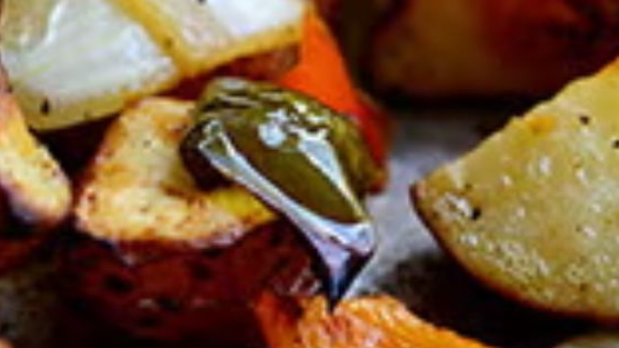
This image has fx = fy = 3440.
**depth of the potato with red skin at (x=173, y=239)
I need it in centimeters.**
about 34.6 centimeters

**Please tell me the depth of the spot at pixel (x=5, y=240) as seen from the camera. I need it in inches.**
about 13.6 inches

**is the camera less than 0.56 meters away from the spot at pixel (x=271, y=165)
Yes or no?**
yes

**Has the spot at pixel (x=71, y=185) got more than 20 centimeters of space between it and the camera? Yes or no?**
yes

